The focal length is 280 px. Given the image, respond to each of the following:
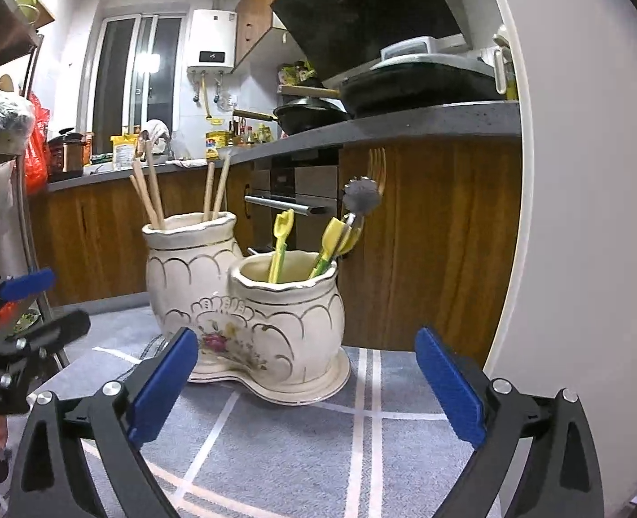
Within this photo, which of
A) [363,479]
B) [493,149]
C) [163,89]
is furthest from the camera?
[163,89]

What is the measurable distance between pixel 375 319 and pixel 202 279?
0.44 m

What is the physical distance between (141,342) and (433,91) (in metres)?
0.54

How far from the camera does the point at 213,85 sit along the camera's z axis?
1.68 meters

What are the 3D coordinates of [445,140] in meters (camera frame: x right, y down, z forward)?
(0.190, -0.172, 0.350)

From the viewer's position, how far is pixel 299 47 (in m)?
1.31

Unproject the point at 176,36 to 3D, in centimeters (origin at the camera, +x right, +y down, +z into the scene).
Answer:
(-115.6, -186.0, 150.0)

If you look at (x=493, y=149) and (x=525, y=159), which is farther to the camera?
(x=493, y=149)

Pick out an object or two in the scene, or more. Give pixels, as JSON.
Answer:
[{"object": "white wall-mounted water heater", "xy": [212, 41]}]

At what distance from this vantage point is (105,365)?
0.23 metres

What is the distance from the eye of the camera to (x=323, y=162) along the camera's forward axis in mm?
727

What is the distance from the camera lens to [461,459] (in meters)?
0.15

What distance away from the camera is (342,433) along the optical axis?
18.7cm

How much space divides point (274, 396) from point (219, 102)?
213.3cm

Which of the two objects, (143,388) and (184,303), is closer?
(143,388)

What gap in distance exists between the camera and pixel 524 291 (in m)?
0.20

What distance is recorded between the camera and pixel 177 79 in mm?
1599

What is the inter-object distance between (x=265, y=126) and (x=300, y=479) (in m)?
1.94
